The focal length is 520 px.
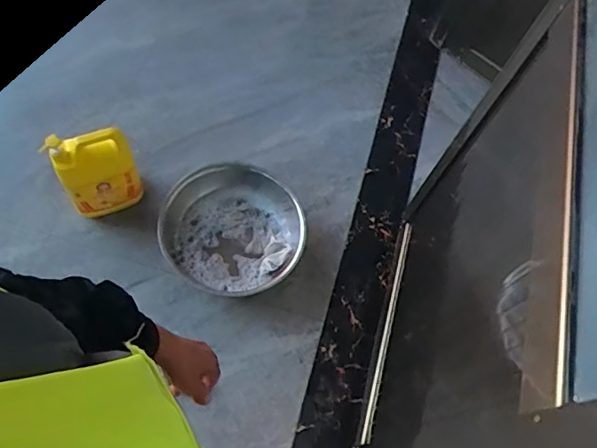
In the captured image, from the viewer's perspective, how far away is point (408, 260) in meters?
1.54

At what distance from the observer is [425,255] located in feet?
5.04

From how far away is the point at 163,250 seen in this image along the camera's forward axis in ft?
4.87

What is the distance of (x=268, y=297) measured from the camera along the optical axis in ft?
4.94

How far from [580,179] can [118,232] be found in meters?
1.24

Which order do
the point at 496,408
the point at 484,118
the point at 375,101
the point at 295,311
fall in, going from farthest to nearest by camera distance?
1. the point at 375,101
2. the point at 295,311
3. the point at 484,118
4. the point at 496,408

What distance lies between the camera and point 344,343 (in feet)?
4.88

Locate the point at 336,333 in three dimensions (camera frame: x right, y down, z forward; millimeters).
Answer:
(109, 316, 1503)

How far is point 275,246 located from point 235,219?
150 millimetres

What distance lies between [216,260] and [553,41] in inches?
40.49

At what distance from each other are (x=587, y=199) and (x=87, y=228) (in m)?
1.34

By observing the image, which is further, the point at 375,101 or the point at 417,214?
the point at 375,101

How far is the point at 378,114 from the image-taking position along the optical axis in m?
1.90

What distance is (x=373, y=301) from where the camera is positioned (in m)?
1.54

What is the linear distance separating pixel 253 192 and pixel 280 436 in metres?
0.71

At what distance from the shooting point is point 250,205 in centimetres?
158.3

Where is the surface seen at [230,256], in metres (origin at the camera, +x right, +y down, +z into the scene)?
(-0.204, 0.097, 1.563)

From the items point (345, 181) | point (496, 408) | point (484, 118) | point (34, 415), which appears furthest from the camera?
point (345, 181)

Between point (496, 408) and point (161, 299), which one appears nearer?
point (496, 408)

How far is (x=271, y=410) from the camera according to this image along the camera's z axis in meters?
1.38

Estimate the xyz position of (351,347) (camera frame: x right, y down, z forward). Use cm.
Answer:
(15.0, 34.9, 147.9)

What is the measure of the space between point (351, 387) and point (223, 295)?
16.91 inches

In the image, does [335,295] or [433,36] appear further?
[433,36]
